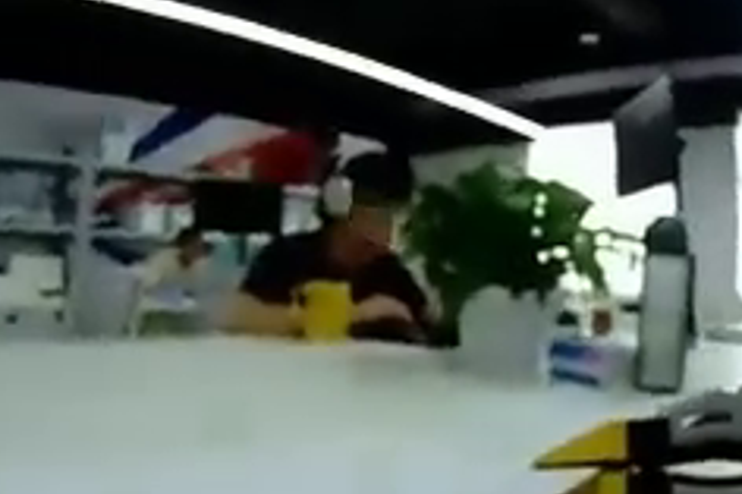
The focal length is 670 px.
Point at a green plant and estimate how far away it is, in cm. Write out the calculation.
Pixel: (514, 234)
Edge pixels: (508, 170), (529, 294)
Span in the image = √((529 − 508)² + (294 − 170)²) = 126 px
Actual span ≈ 18.2 cm
Depth = focal length × actual span / span in the image = 670 × 18.2 / 126 = 96.8 cm
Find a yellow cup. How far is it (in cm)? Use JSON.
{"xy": [325, 300], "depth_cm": 134.6}
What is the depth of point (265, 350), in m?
1.180
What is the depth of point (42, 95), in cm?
496.5
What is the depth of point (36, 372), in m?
0.790
